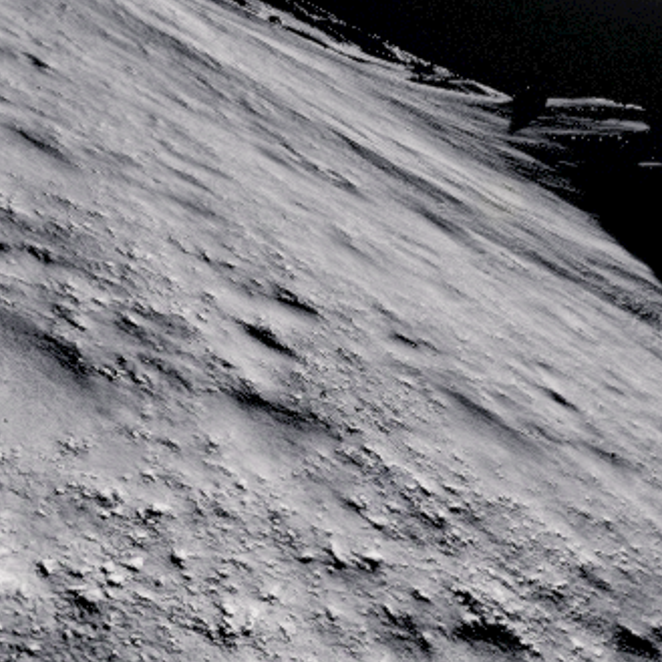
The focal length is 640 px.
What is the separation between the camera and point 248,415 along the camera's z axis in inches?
197

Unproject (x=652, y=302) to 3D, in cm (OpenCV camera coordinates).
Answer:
(1036, -90, 1918)

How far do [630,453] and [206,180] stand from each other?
22.9 feet

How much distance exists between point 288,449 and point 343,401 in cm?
105

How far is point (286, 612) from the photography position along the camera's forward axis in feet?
11.6

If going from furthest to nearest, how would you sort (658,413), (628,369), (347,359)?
1. (628,369)
2. (658,413)
3. (347,359)

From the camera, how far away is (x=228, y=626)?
11.0 feet

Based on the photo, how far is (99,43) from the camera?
1512 centimetres

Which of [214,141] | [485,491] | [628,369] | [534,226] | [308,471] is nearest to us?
[308,471]

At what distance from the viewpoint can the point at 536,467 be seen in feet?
20.2

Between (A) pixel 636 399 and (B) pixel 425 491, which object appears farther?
(A) pixel 636 399

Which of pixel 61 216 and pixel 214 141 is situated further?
pixel 214 141

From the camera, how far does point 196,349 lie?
554cm

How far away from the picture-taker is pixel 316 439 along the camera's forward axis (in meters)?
5.08

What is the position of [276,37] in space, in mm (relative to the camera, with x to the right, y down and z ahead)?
(-4218, -25184, 56792)

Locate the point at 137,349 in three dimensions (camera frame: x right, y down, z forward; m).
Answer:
(-1.39, 0.13, 5.20)

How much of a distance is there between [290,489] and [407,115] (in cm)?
3515

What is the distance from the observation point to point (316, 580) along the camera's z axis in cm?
382

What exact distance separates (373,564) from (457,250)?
10.2 metres

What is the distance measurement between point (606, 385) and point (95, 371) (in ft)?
25.1

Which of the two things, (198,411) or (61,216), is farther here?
(61,216)

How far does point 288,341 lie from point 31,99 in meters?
5.65

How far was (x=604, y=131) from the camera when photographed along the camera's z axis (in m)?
47.3
